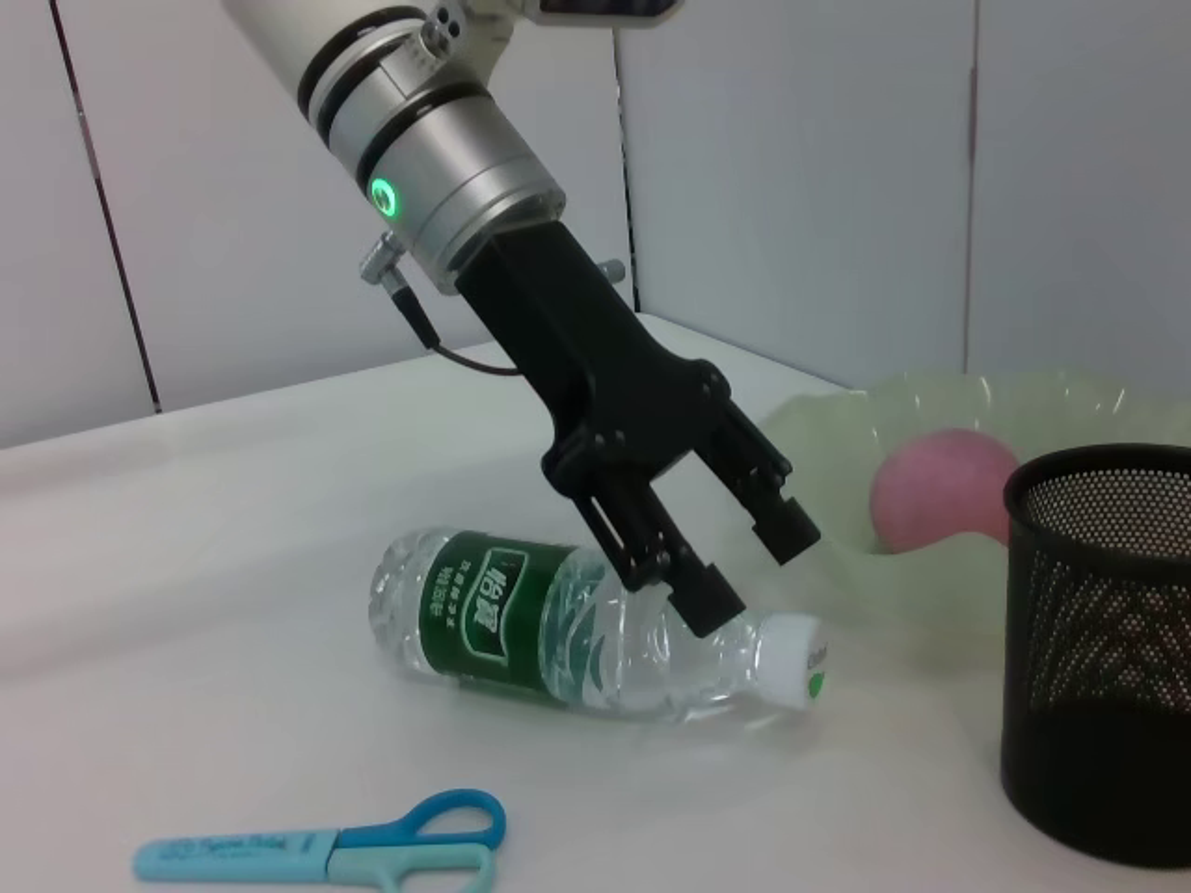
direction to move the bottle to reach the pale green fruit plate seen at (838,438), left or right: right
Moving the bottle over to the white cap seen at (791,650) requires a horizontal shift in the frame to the right.
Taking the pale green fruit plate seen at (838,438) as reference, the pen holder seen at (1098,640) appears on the right side in the photo.
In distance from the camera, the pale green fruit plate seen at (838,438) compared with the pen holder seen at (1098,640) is farther.
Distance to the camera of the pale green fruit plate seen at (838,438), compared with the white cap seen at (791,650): farther.
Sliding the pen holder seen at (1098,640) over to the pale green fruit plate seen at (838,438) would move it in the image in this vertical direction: up.
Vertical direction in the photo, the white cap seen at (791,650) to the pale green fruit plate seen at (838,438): up.
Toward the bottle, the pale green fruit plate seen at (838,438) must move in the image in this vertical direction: down.
